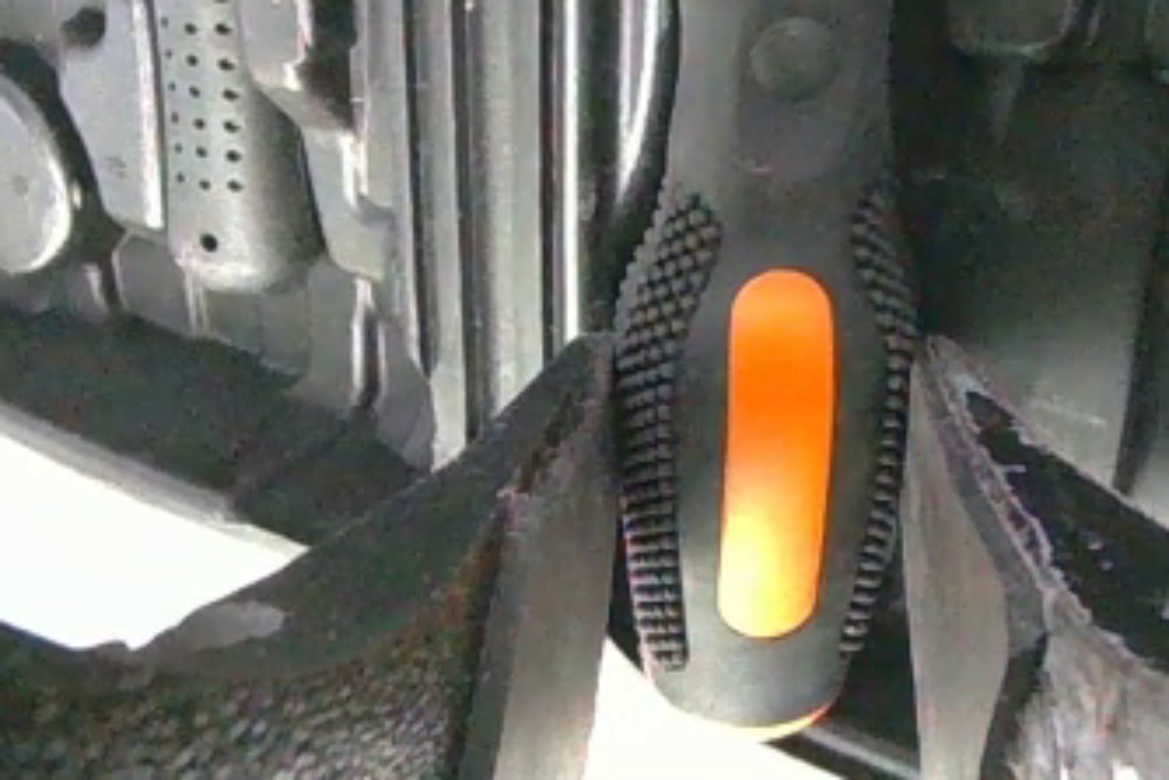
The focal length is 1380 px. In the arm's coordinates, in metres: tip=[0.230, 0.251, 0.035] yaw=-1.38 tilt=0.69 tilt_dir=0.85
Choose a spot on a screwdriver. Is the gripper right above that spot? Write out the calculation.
Screwdriver: at (768, 323)
Spot straight below the gripper: (787, 346)
Gap right in the picture ~ 0.008 m
Gap up in the picture ~ 0.013 m
Picture right, in the arm's axes = (cos(yaw), sin(yaw)) = (cos(-1.38), sin(-1.38)) = (0.190, -0.982)
Picture up, in the arm's axes = (-sin(yaw), cos(yaw)) = (0.982, 0.190)
Move = gap right * picture right + gap up * picture up = 0.008 * (0.190, -0.982) + 0.013 * (0.982, 0.190) = (0.014, -0.005) m
Goal = tip + move = (0.230, 0.251) + (0.014, -0.005) = (0.244, 0.246) m
Distance to move = sqrt(0.014**2 + (-0.005)**2) = 0.015 m
Lined up (within 0.02 m)? 0.015 < 0.02, so yes
